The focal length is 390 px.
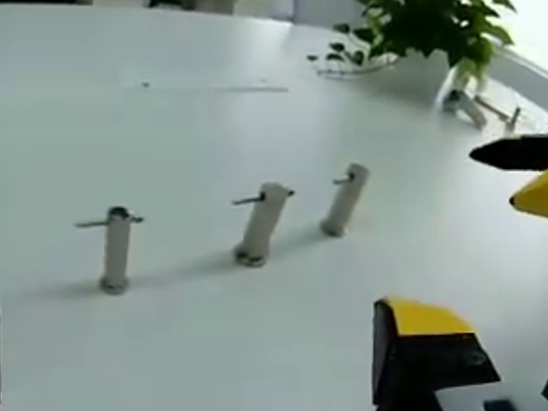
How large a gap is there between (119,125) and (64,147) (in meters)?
0.080

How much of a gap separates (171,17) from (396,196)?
798 millimetres

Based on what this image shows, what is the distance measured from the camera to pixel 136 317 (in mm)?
228

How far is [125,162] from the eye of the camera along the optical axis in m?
0.353

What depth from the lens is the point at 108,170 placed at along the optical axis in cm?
33.5

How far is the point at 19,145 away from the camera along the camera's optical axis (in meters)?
0.316

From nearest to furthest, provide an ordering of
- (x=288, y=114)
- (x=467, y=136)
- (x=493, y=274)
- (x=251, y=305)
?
(x=251, y=305)
(x=493, y=274)
(x=288, y=114)
(x=467, y=136)

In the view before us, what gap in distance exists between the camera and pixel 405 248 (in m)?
0.374

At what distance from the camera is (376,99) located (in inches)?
30.45

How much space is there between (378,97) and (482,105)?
0.552 meters

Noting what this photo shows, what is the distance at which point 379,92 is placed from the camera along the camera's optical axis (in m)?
0.834

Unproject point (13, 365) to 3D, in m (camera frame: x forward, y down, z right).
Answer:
(0.168, 0.095, -0.132)

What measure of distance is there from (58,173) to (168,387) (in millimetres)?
214

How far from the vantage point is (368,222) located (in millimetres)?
394

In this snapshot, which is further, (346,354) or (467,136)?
(467,136)

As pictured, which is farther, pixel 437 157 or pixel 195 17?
pixel 195 17

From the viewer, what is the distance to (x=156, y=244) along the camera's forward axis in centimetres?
28.3

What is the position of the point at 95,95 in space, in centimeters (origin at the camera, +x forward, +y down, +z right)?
(44.6, -13.6, -22.3)

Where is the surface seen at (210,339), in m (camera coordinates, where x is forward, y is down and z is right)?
(0.233, 0.084, -0.035)

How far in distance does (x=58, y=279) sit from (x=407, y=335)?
216 mm

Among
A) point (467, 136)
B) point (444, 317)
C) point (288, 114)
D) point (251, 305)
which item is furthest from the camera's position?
point (467, 136)

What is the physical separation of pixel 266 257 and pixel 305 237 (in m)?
0.054
